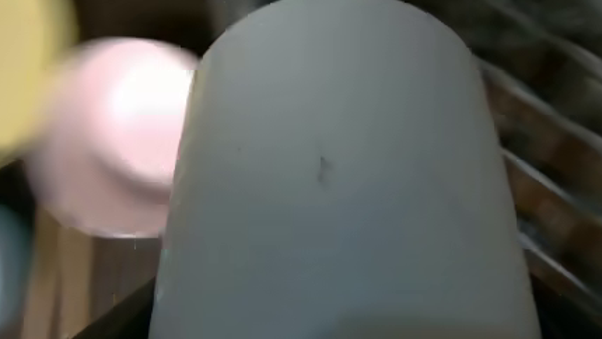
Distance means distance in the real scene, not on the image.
distance from the point at x=454, y=139 to the point at x=361, y=250 - 0.03 m
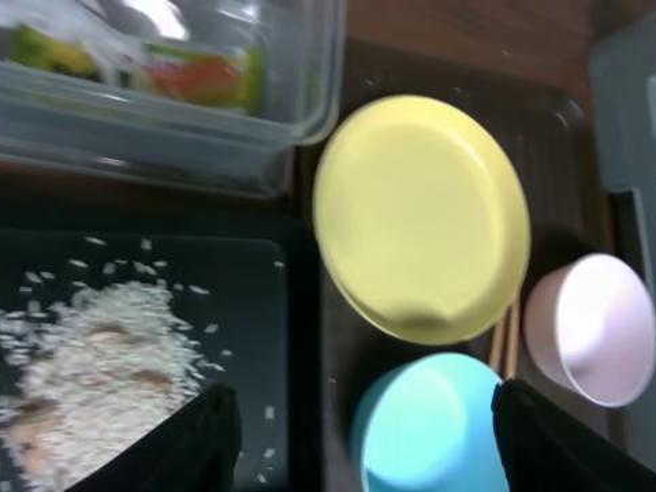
distance from the point at x=343, y=234 to the point at x=126, y=432 - 0.18 m
